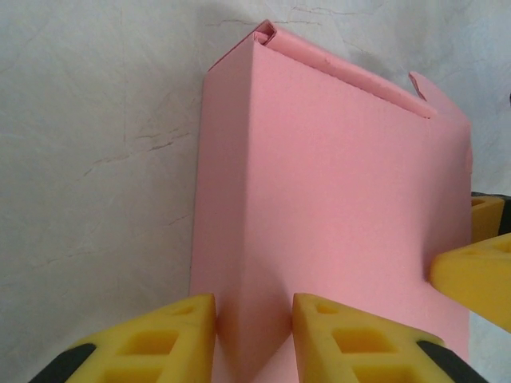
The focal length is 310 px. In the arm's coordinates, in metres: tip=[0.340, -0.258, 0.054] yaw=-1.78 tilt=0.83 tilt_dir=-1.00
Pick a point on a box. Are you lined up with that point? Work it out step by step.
Box: pixel (335, 183)
Going straight down, the gripper lands at: (253, 311)
Gap right in the picture ≈ 0.032 m
Gap up in the picture ≈ 0.039 m
Picture right, in the arm's axes = (cos(yaw), sin(yaw)) = (cos(-1.78), sin(-1.78)) = (-0.208, -0.978)
Picture up, in the arm's axes = (-sin(yaw), cos(yaw)) = (0.978, -0.208)
Move = gap right × picture right + gap up × picture up = 0.032 × (-0.208, -0.978) + 0.039 × (0.978, -0.208) = (0.031, -0.039) m
Goal = tip + move = (0.340, -0.258) + (0.031, -0.039) = (0.371, -0.297) m
Distance to move = √(0.031² + (-0.039)²) = 0.050 m
Lined up (within 0.02 m)? 0.050 ≥ 0.02, so no
